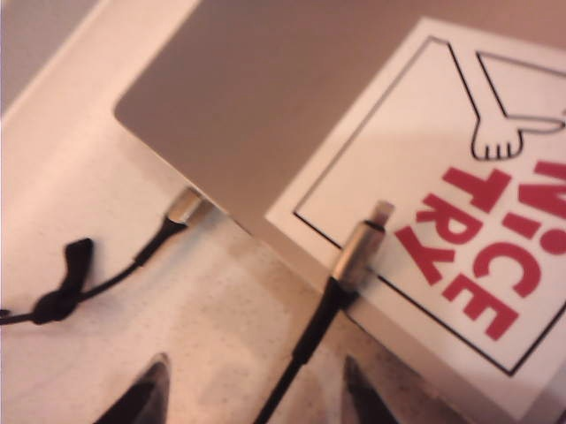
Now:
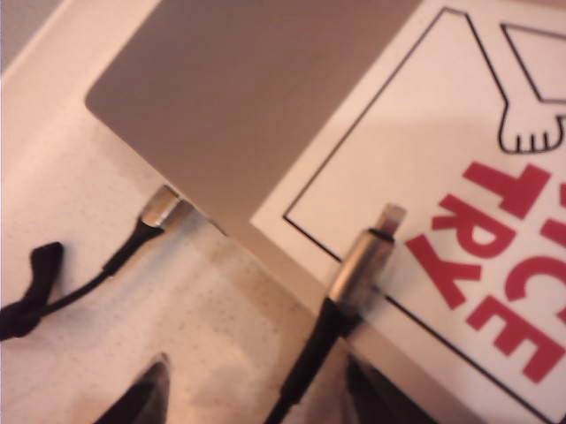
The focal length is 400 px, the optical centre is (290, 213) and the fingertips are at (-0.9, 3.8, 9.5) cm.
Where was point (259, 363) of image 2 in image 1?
[271, 338]
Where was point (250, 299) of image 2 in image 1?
[264, 285]
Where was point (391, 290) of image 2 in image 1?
[382, 271]
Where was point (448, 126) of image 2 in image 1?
[431, 137]
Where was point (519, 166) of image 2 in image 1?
[487, 170]
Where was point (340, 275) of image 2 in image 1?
[340, 259]
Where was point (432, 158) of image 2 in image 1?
[417, 164]
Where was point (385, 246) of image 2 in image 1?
[377, 234]
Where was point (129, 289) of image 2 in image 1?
[156, 278]
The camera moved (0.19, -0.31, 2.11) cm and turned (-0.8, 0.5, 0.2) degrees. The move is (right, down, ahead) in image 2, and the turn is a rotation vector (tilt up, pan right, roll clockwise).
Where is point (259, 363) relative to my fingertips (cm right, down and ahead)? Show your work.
Same point in image 1: (271, 338)
Lens distortion: small
Without the rotation = (271, 338) rotated by (0.8, -0.5, -0.2) degrees = (268, 332)
Shift in y = 332 - 363 = -31 px
Pixels from centre = 332 - 213 = 119 px
Depth = (focal length × move down - pixels from centre × move ahead) / shift = (400 × (-0.31) - 119 × 2.11) / (-31) = (-124 - 251.09) / (-31) = -375.09 / (-31) = 12.1 cm
Right of the camera = (x - centre x) × depth / focal length = (259 - 290) × 12.1 / 400 = -0.9 cm
Down from the camera = (y - centre y) × depth / focal length = (363 - 213) × 12.1 / 400 = 4.5 cm
Offset = (right, down, depth) - fingertips = (-0.9, 4.5, 12.1) - (-0.9, 3.8, 9.5) = (0.0, 0.7, 2.6) cm
Would the fingertips close on that exact spot? no
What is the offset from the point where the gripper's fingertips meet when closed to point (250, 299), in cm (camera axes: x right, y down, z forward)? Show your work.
Same point in image 1: (264, 285)
Lens distortion: small
Without the rotation = (264, 285) rotated by (0.8, -0.5, -0.2) degrees = (261, 279)
Shift in y = 279 - 299 = -20 px
Pixels from centre = 279 - 213 = 66 px
Depth = (focal length × move down - pixels from centre × move ahead) / shift = (400 × (-0.31) - 66 × 2.11) / (-20) = (-124 - 139.26) / (-20) = -263.26 / (-20) = 13.2 cm
Right of the camera = (x - centre x) × depth / focal length = (250 - 290) × 13.2 / 400 = -1.3 cm
Down from the camera = (y - centre y) × depth / focal length = (299 - 213) × 13.2 / 400 = 2.8 cm
Offset = (right, down, depth) - fingertips = (-1.3, 2.8, 13.2) - (-0.9, 3.8, 9.5) = (-0.4, -1.0, 3.7) cm
Would the fingertips close on that exact spot? no
